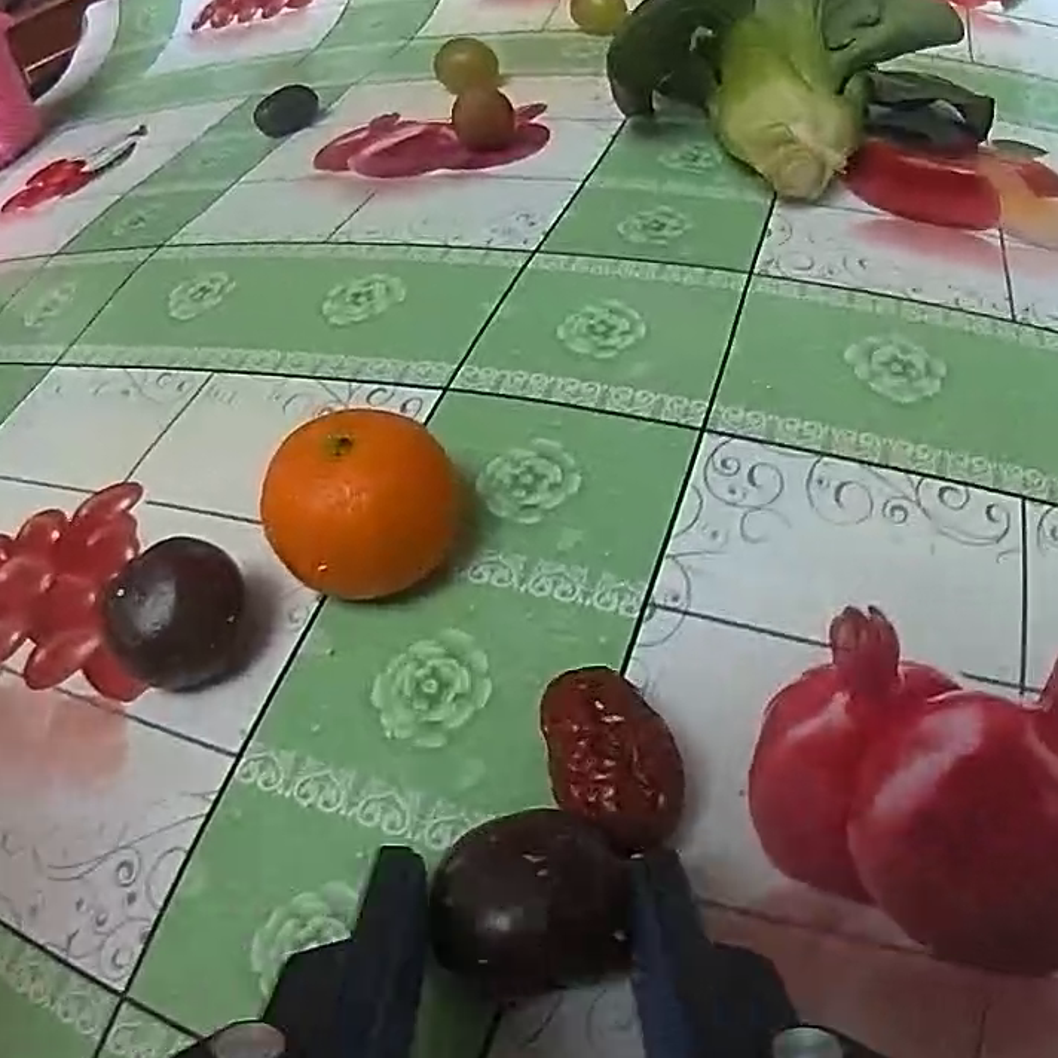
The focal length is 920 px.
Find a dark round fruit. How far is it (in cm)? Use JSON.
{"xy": [525, 904], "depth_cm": 11.1}
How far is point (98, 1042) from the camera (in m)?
0.12
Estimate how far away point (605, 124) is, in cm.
27.8
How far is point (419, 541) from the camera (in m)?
0.15
